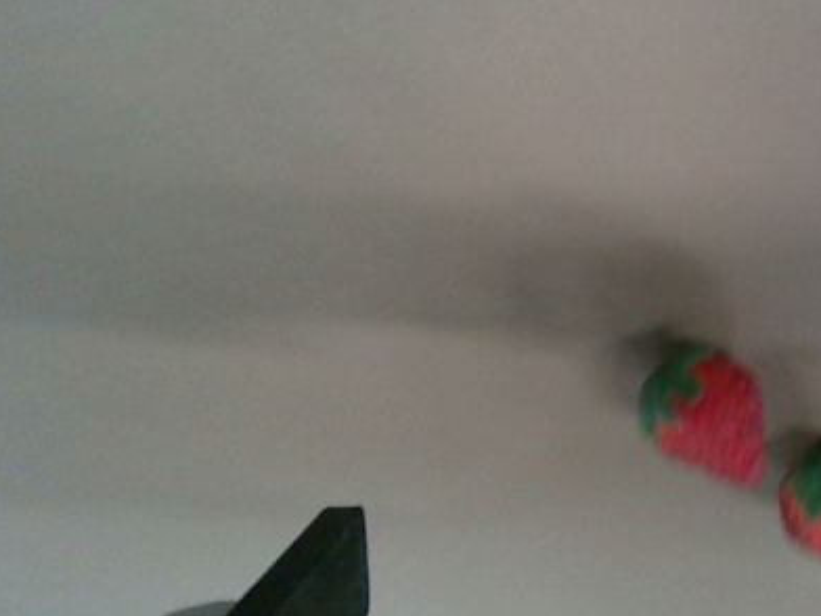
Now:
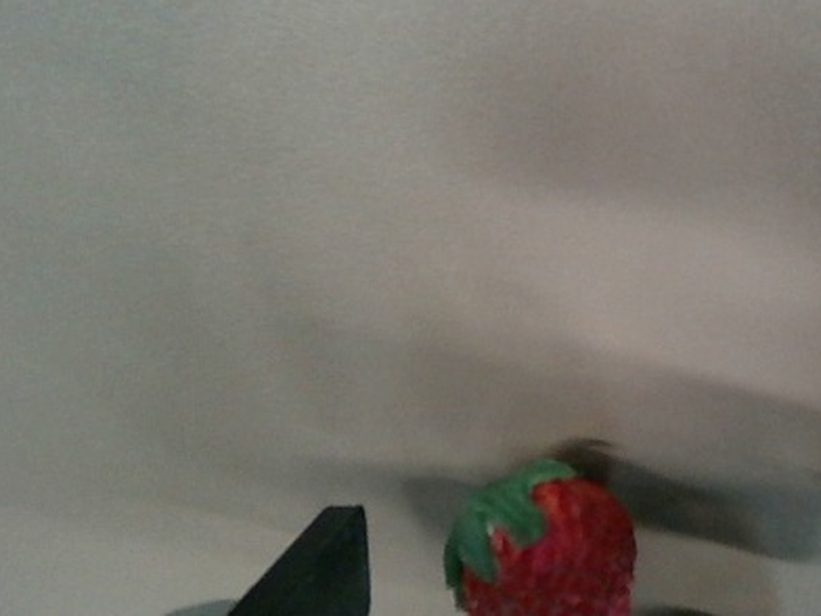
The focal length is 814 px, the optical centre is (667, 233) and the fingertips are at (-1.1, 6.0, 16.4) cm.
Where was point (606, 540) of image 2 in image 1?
[746, 391]
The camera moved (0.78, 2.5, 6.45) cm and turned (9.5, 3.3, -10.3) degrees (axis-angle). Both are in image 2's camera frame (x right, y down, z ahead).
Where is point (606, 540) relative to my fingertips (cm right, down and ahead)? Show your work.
In image 1: (746, 391)
Lens distortion: small
With the camera's turn undone = (746, 391) rotated by (-9.5, -3.3, 10.3) degrees = (658, 544)
Shift in x = 658 - 606 = 52 px
Pixels from centre = 658 - 667 = -9 px
Depth = (focal length × move right - pixels from centre × move ahead) / shift = (814 × 0.78 - (-9) × 6.45) / 52 = (634.92 - (-58.05)) / 52 = 692.97 / 52 = 13.3 cm
Right of the camera = (x - centre x) × depth / focal length = (606 - 667) × 13.3 / 814 = -1.0 cm
Down from the camera = (y - centre y) × depth / focal length = (540 - 233) × 13.3 / 814 = 5.0 cm
Offset = (right, down, depth) - fingertips = (-1.0, 5.0, 13.3) - (-1.1, 6.0, 16.4) = (0.1, -1.0, -3.1) cm
Between the fingers? maybe
